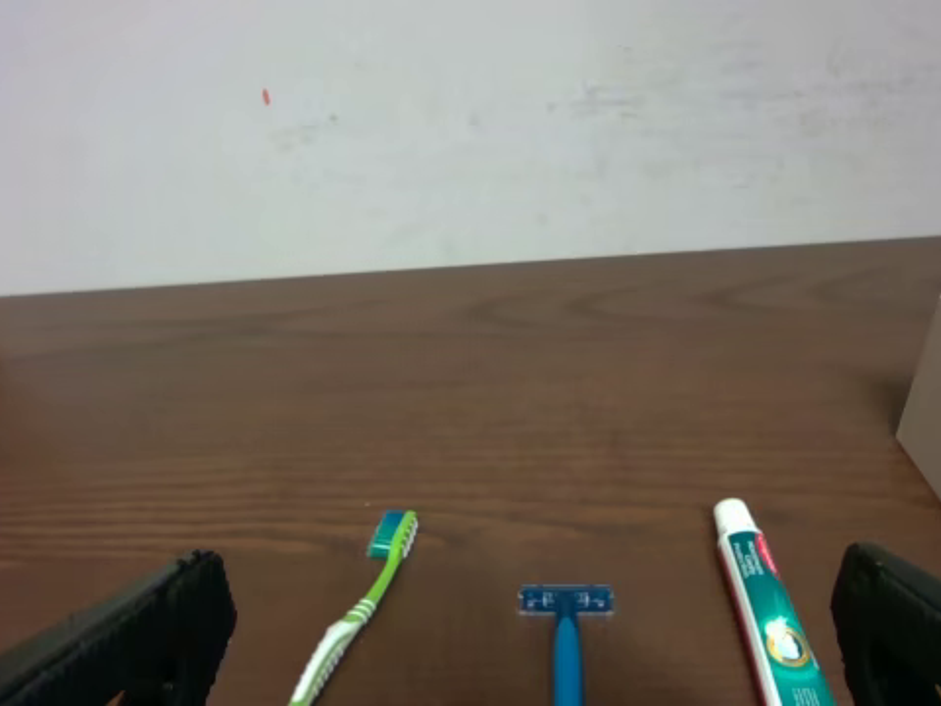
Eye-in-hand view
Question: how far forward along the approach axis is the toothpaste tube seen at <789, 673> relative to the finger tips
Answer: 8.7 cm.

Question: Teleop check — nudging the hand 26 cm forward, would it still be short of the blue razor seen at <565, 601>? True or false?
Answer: False.

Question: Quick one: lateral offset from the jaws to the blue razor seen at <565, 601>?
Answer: Right: 2.2 cm.

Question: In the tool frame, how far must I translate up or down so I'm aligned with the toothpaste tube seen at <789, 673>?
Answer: Down: 13.6 cm.

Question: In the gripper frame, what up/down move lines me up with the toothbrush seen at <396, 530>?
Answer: Down: 14.8 cm.

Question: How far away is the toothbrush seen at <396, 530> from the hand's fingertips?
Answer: 23.9 cm.

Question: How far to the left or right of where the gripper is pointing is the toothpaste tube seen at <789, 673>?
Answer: Right: 10.1 cm.

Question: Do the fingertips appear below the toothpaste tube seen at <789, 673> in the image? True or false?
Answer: False.

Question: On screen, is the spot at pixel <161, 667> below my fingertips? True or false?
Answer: True.

